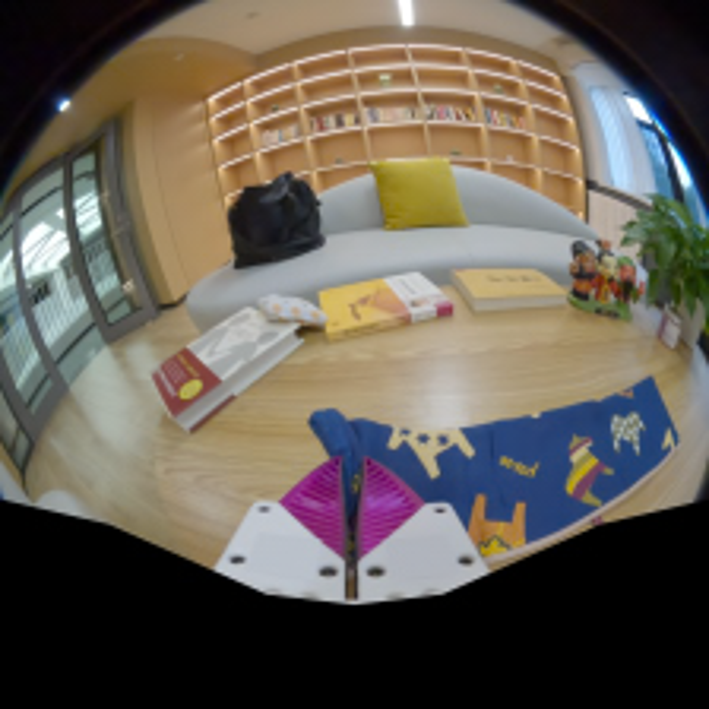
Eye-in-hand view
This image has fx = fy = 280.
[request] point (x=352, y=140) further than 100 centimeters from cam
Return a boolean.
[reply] True
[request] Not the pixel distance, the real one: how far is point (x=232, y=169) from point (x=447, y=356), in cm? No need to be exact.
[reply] That's roughly 316 centimeters.
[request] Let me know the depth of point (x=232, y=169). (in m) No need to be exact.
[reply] The camera is 2.29 meters from point (x=232, y=169).
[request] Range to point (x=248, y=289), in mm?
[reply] Its depth is about 816 millimeters.
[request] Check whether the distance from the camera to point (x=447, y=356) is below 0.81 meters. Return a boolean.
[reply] True
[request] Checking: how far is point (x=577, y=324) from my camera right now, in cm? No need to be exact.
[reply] Roughly 35 centimeters from the viewpoint.
